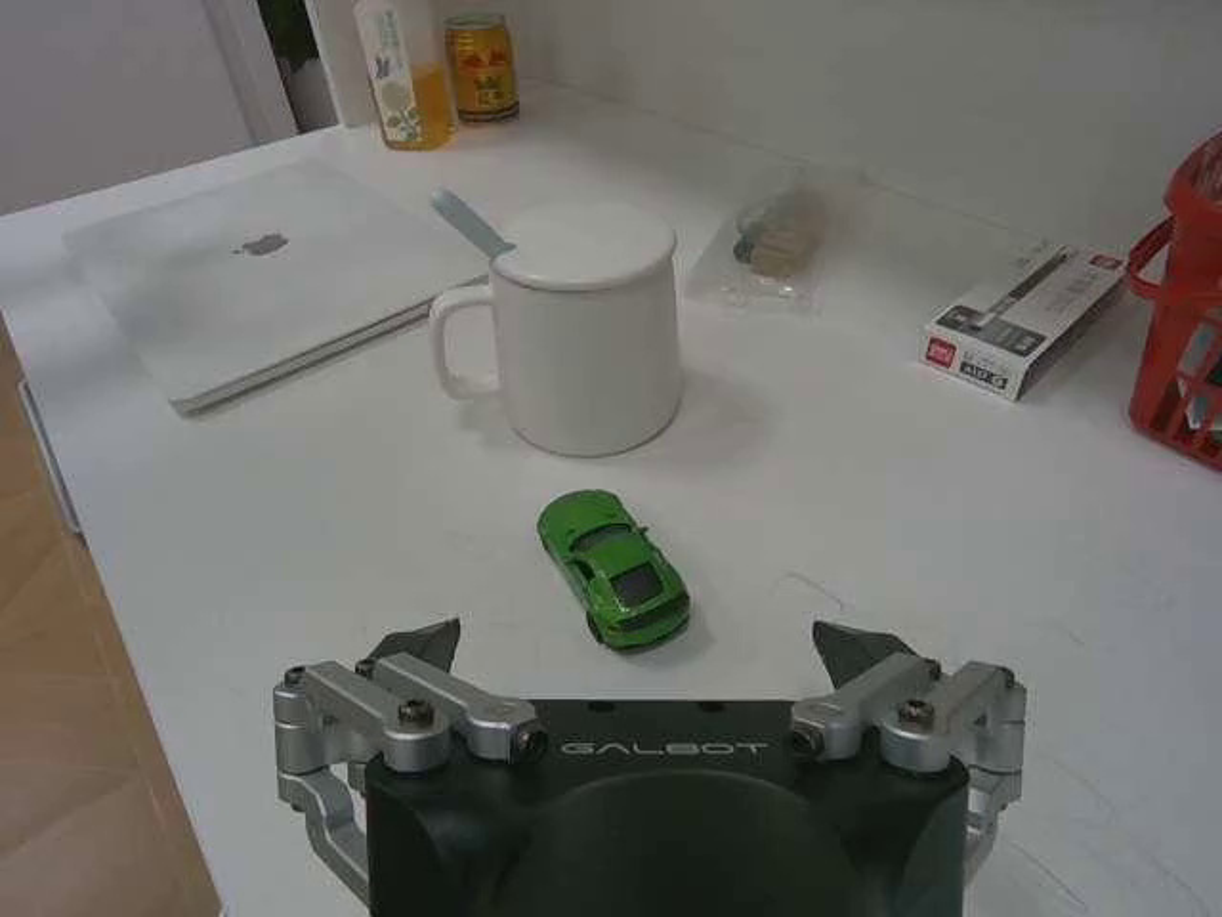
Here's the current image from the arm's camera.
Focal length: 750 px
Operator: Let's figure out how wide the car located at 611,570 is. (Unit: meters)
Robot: 0.037 m.
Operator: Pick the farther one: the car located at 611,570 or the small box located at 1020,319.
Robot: The small box.
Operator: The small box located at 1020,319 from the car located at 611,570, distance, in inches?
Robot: 10.9 in.
